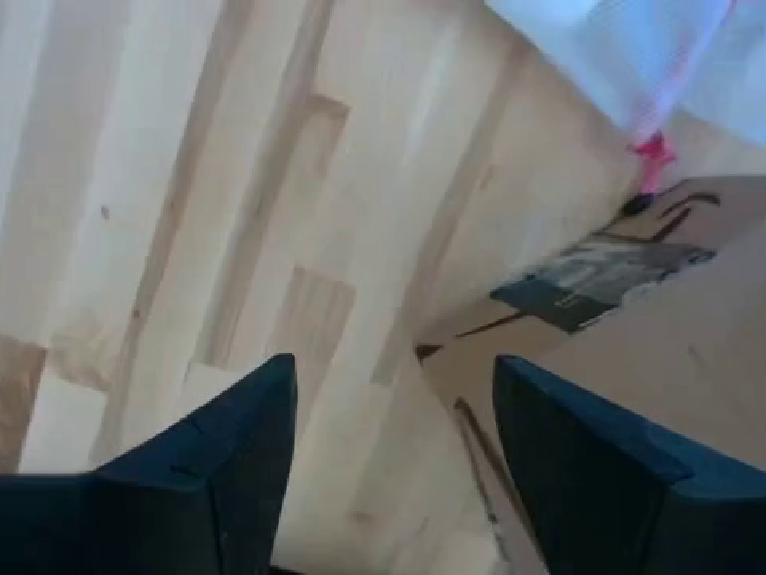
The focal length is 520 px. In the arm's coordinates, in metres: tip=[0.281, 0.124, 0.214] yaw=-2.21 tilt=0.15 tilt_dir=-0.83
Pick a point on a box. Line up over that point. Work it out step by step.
Box: pixel (679, 313)
Where the gripper would land: (342, 253)
Gap right in the image ≈ 0.146 m
Gap up in the image ≈ -0.015 m
Image right, in the arm's axes = (cos(yaw), sin(yaw)) = (cos(-2.21), sin(-2.21)) = (-0.597, -0.803)
Image up, in the arm's axes = (-sin(yaw), cos(yaw)) = (0.803, -0.597)
Move = gap right * image right + gap up * image up = 0.146 * (-0.597, -0.803) + (-0.015) * (0.803, -0.597) = (-0.099, -0.108) m
Target = tip + move = (0.281, 0.124) + (-0.099, -0.108) = (0.182, 0.016) m
Distance to move = sqrt((-0.099)^2 + (-0.108)^2) = 0.147 m
Lined up before moving (within 0.02 m)? 0.147 >= 0.02, so no
